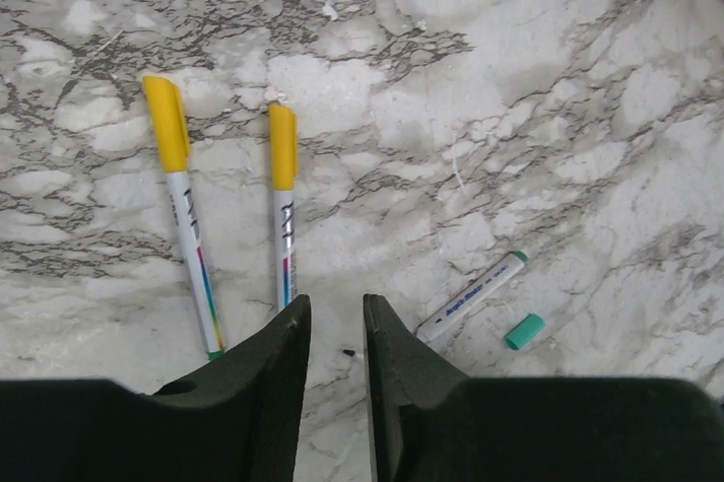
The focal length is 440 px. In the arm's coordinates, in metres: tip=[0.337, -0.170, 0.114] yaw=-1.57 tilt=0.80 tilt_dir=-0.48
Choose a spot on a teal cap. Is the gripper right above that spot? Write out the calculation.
Teal cap: pixel (529, 327)
Spot straight below the gripper: (264, 252)
Offset right in the image: about 0.192 m
Offset up in the image: about -0.071 m
Image right, in the arm's axes = (cos(yaw), sin(yaw)) = (cos(-1.57), sin(-1.57)) = (0.001, -1.000)
Image up, in the arm's axes = (-sin(yaw), cos(yaw)) = (1.000, 0.001)
Move = offset right * image right + offset up * image up = 0.192 * (0.001, -1.000) + (-0.071) * (1.000, 0.001) = (-0.071, -0.192) m
Target = tip + move = (0.337, -0.170) + (-0.071, -0.192) = (0.266, -0.362) m
Length of the move = sqrt((-0.071)^2 + (-0.192)^2) = 0.205 m
Lined up (within 0.02 m)? 0.205 >= 0.02, so no
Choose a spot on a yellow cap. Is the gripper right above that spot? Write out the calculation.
Yellow cap: pixel (161, 91)
Spot straight below the gripper: (264, 252)
Offset right in the image: about -0.045 m
Offset up in the image: about 0.078 m
Image right, in the arm's axes = (cos(yaw), sin(yaw)) = (cos(-1.57), sin(-1.57)) = (0.001, -1.000)
Image up, in the arm's axes = (-sin(yaw), cos(yaw)) = (1.000, 0.001)
Move = offset right * image right + offset up * image up = -0.045 * (0.001, -1.000) + 0.078 * (1.000, 0.001) = (0.078, 0.045) m
Target = tip + move = (0.337, -0.170) + (0.078, 0.045) = (0.415, -0.125) m
Length of the move = sqrt(0.078^2 + 0.045^2) = 0.090 m
Lined up (within 0.02 m)? 0.090 >= 0.02, so no
